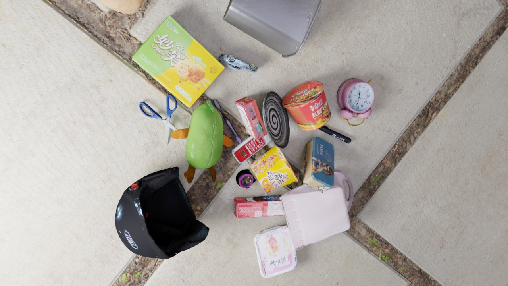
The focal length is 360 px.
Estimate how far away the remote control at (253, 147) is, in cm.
117.0
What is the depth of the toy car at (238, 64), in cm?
108.5
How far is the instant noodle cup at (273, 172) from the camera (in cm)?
115.9
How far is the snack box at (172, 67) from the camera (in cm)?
103.0
